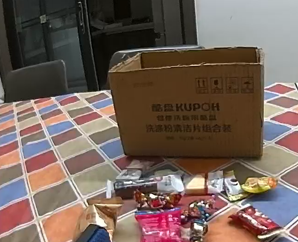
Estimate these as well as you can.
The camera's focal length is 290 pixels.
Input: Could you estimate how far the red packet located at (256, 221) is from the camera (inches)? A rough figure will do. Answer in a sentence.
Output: From where the picture was taken, the red packet located at (256, 221) is about 11in away.
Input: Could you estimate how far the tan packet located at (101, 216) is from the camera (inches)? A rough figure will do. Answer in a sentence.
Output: From where the picture was taken, the tan packet located at (101, 216) is about 12in away.
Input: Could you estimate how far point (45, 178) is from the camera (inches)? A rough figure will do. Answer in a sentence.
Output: From where the picture was taken, point (45, 178) is about 19in away.
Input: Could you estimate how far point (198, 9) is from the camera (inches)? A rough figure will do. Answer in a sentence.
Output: From where the picture was taken, point (198, 9) is about 57in away.
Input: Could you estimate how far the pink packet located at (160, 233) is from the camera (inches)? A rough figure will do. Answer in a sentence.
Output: From where the picture was taken, the pink packet located at (160, 233) is about 11in away.
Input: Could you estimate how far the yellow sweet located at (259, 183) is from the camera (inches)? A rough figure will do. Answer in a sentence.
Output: From where the picture was taken, the yellow sweet located at (259, 183) is about 13in away.
